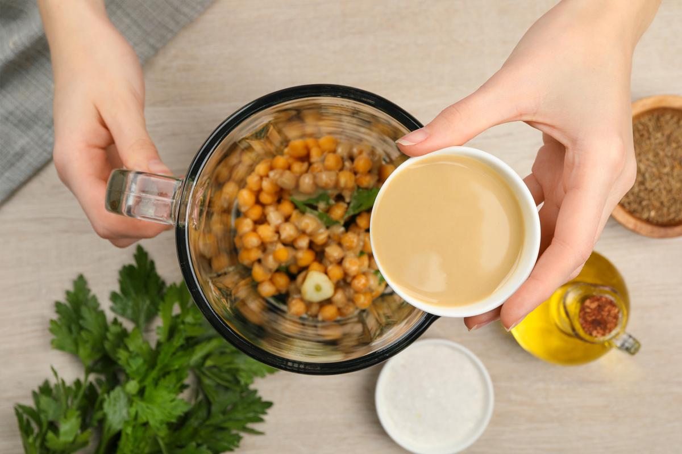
> Which is the more distant of the white ceramic bowl at [528, 235] and the blender jar at [218, 232]?
The blender jar
> If I drew a straight line from the blender jar at [218, 232] to the small glass bottle at [574, 320], how long would it be? No need to be exact. Spell it out.
Twenty-six centimetres
> Any idea how wide the white ceramic bowl at [528, 235] is? No need to be exact. Spell it out.
Eight centimetres
> Tell me how wide the blender jar at [218, 232] is. No need to be exact. Spell it out.
Fifteen centimetres
> Estimate depth: the small glass bottle at [574, 320]. No need to be exact. Spell it out.
Thirty-seven centimetres
